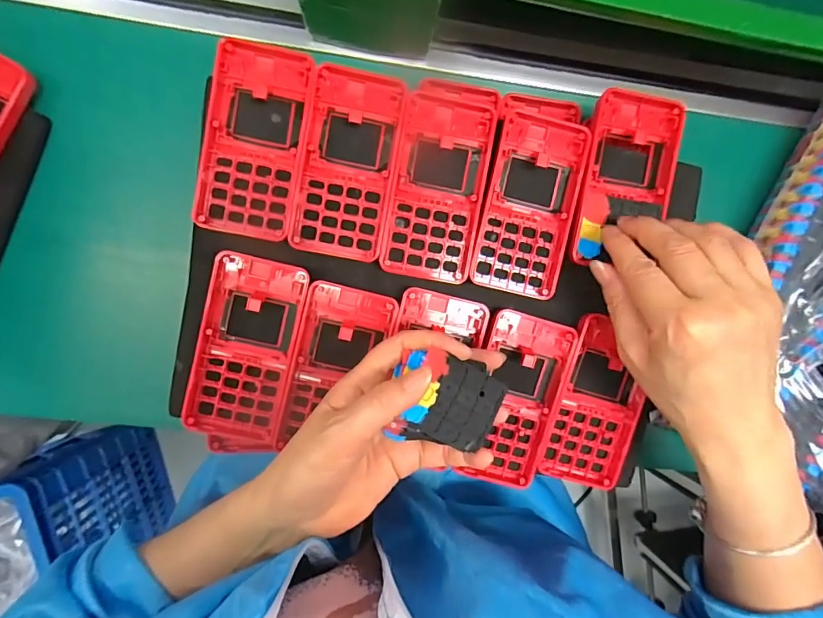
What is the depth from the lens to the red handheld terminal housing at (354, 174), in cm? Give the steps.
Opposite edges: (363, 70), (331, 255)
Physical size across the view: about 12.6 cm
Size in the image = sqrt((363 - 331)^2 + (255 - 70)^2) = 188 px
Focal length: about 450 px
Depth = focal length * physical size / size in the image = 450 * 12.6 / 188 = 30.2 cm
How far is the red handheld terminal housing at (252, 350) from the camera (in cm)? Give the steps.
Opposite edges: (263, 258), (220, 450)
Physical size across the view: about 13.1 cm
Size in the image = sqrt((263 - 220)^2 + (450 - 258)^2) = 197 px
Depth = focal length * physical size / size in the image = 450 * 13.1 / 197 = 29.9 cm
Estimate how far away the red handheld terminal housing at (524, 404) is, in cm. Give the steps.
Opposite edges: (537, 317), (487, 481)
Physical size across the view: about 12.4 cm
Size in the image = sqrt((537 - 487)^2 + (481 - 317)^2) = 171 px
Depth = focal length * physical size / size in the image = 450 * 12.4 / 171 = 32.6 cm
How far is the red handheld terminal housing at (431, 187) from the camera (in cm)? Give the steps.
Opposite edges: (454, 97), (419, 278)
Physical size across the view: about 12.5 cm
Size in the image = sqrt((454 - 419)^2 + (278 - 97)^2) = 184 px
Depth = focal length * physical size / size in the image = 450 * 12.5 / 184 = 30.6 cm
